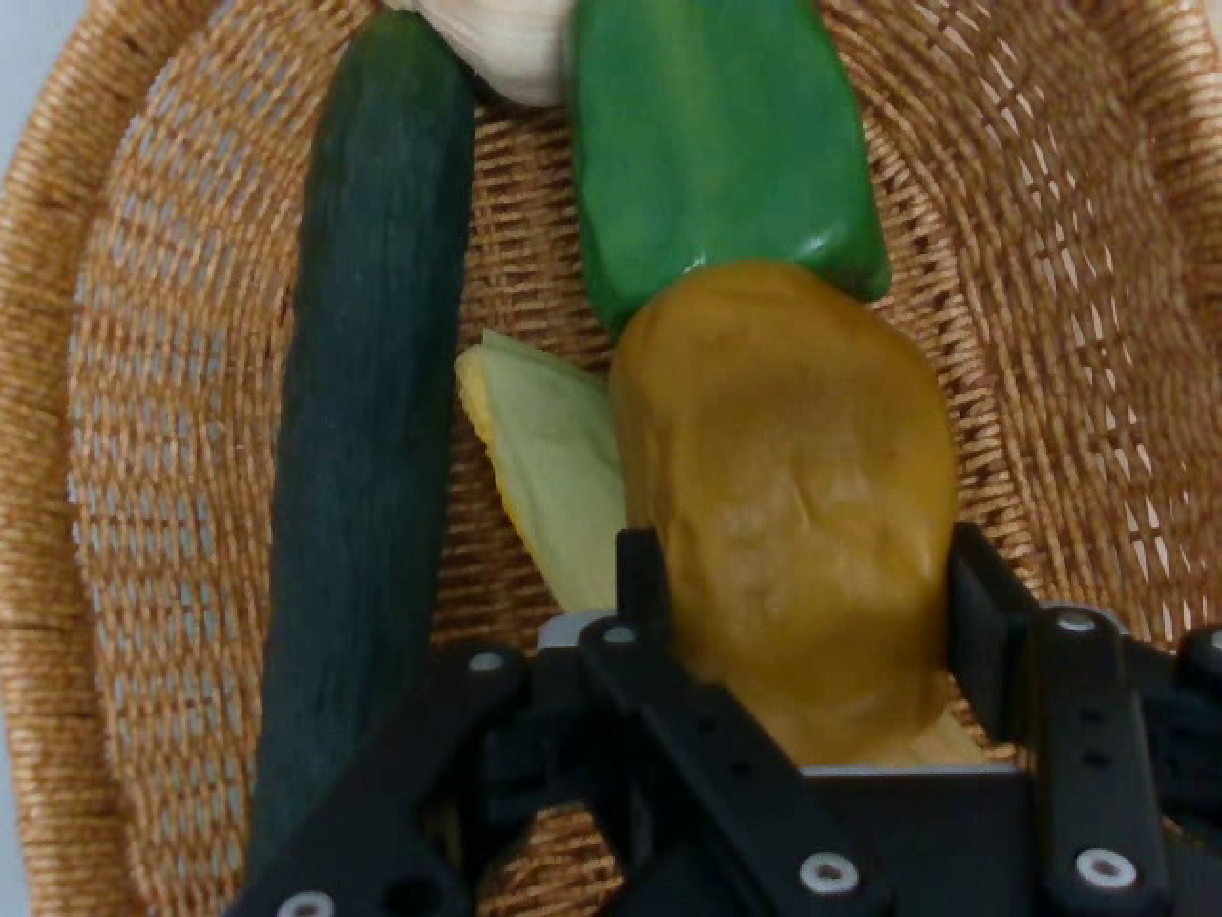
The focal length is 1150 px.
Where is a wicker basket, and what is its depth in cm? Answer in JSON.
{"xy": [1070, 249], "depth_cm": 24.3}
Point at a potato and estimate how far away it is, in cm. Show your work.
Pixel: (783, 480)
Opposite edges: (657, 531), (956, 502)
Size in pixels = sqrt((956 - 657)^2 + (531 - 502)^2) = 300 px
Actual size: about 4.6 cm
Depth = focal length * actual size / size in pixels = 1150 * 4.6 / 300 = 17.6 cm
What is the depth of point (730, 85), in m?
0.215
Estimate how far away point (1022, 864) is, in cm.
10.3
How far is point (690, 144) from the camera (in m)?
0.215
